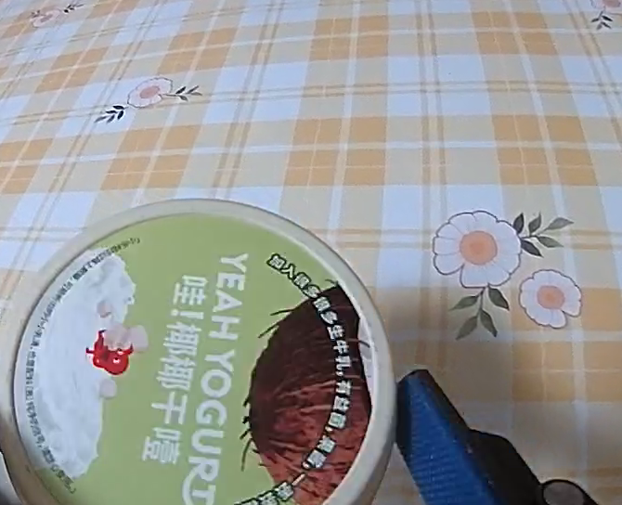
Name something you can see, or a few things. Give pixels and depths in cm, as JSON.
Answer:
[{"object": "table", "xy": [384, 118], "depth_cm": 29.5}, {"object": "green-lidded yoghurt tub", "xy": [199, 381], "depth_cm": 10.4}]

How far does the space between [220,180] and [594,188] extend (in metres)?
0.185

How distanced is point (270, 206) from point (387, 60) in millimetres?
124

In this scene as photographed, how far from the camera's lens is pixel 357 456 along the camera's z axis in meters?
0.100

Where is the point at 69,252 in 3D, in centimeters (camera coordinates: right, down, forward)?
(-5.1, 0.0, 11.4)

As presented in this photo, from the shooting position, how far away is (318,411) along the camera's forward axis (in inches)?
4.08

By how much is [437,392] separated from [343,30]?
0.296 meters

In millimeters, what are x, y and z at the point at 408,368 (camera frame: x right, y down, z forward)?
(37, 43, 212)

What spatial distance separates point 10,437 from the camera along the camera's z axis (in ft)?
0.306

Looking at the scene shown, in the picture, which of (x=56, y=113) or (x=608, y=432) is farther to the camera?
(x=56, y=113)

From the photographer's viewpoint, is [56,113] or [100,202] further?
[56,113]

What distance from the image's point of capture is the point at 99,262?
0.374 feet

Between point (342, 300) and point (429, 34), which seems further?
point (429, 34)

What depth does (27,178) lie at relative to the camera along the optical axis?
0.319 meters

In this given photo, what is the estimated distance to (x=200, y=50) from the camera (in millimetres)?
365

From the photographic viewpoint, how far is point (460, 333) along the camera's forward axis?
8.52 inches

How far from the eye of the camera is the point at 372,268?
0.241m

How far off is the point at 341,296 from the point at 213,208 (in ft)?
0.111
